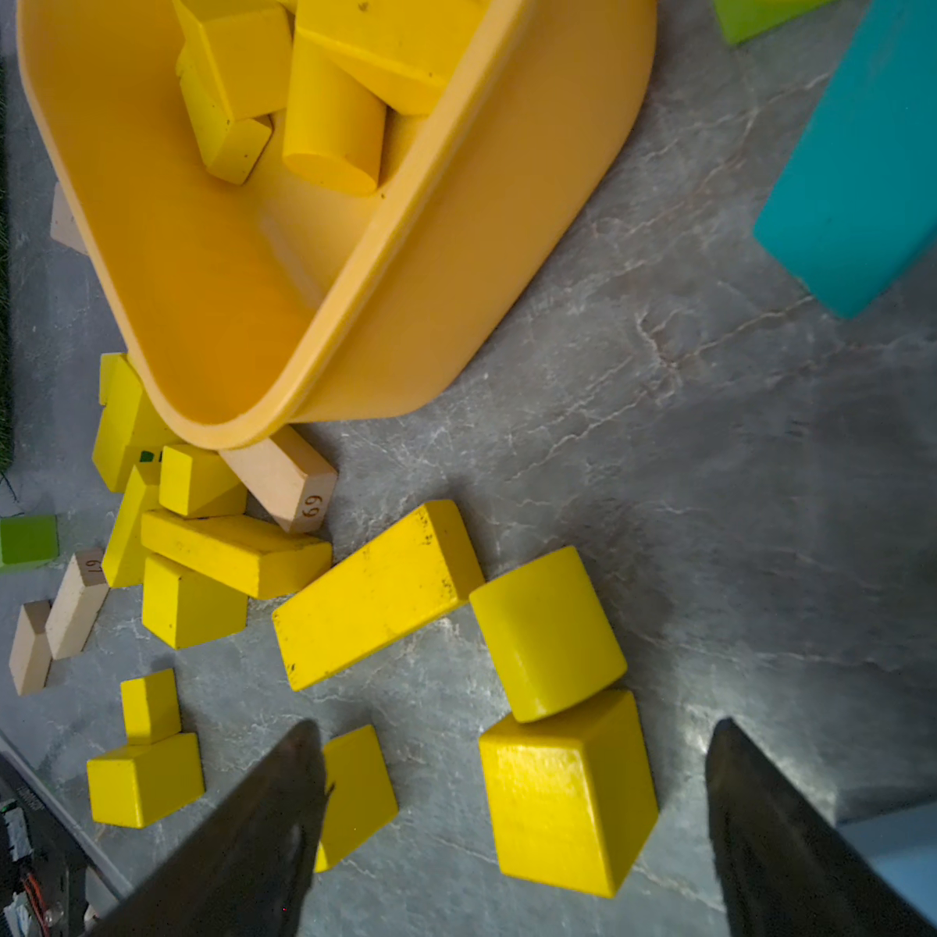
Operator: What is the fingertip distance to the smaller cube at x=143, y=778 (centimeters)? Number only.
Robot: 23.8
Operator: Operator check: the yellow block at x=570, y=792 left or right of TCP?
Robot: right
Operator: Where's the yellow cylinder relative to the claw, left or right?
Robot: left
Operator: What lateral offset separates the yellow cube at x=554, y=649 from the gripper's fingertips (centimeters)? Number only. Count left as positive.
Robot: -1.0
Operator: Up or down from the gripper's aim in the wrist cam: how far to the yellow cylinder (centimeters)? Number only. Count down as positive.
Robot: -10.3
